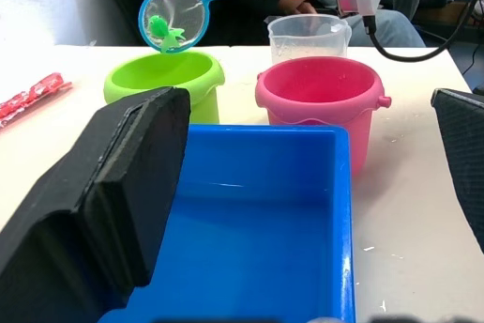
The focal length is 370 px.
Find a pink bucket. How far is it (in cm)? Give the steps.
Location: (313, 90)
Opposite edges: (272, 66), (370, 126)
Size in the image = sqrt((370 - 272)^2 + (126 - 66)^2) = 115 px
Physical size: about 10.3 cm
Distance = focal length * physical size / size in the image = 370 * 10.3 / 115 = 33.1 cm
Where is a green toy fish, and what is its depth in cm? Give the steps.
Location: (158, 27)
Opposite edges: (157, 15), (176, 47)
Size in the image = sqrt((176 - 157)^2 + (47 - 15)^2) = 37 px
Physical size: about 3.6 cm
Distance = focal length * physical size / size in the image = 370 * 3.6 / 37 = 36.0 cm
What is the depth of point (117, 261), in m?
0.064
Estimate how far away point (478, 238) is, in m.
0.080
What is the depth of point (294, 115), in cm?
29.3
